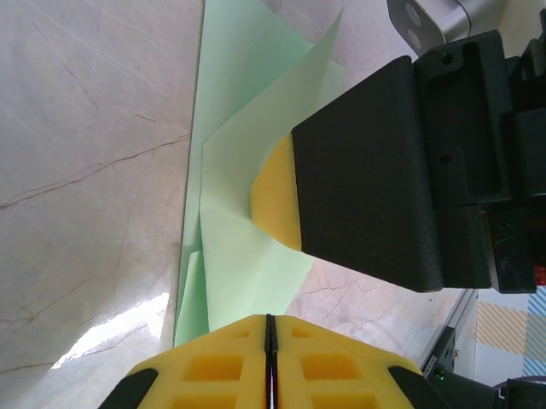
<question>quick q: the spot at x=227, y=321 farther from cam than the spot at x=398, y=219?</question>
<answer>Yes.</answer>
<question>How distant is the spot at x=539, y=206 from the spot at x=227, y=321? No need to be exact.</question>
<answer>11 cm.</answer>
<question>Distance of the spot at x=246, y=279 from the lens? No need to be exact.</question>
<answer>14 cm.</answer>
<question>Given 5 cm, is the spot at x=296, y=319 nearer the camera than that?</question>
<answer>No.</answer>
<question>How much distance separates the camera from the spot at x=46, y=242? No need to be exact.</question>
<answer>9 cm.</answer>
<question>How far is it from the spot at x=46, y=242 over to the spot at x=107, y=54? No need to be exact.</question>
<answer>5 cm.</answer>
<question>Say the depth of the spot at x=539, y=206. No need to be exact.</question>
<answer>8 cm.</answer>
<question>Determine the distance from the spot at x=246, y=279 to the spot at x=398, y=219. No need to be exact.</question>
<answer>8 cm.</answer>
